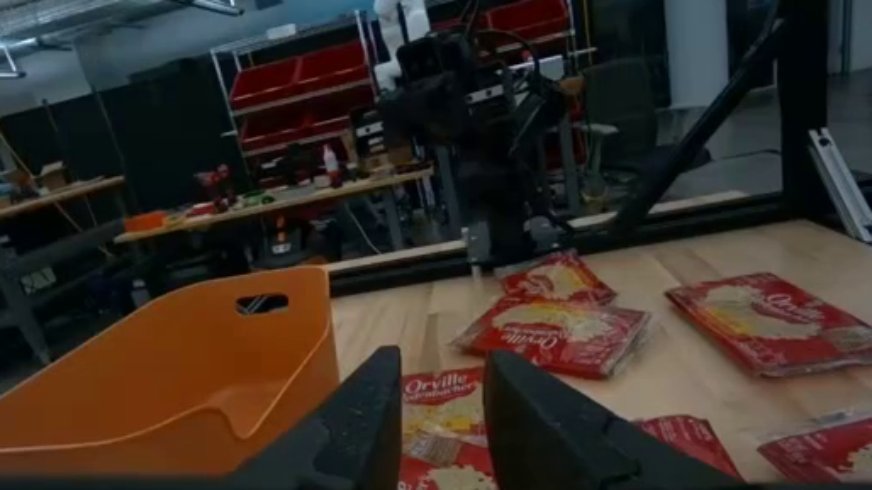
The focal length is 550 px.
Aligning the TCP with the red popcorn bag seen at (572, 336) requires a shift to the right.
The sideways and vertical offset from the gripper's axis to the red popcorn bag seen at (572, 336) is 14.7 cm to the right and 16.6 cm down.
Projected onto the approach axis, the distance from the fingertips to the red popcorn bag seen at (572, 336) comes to 36.4 cm.
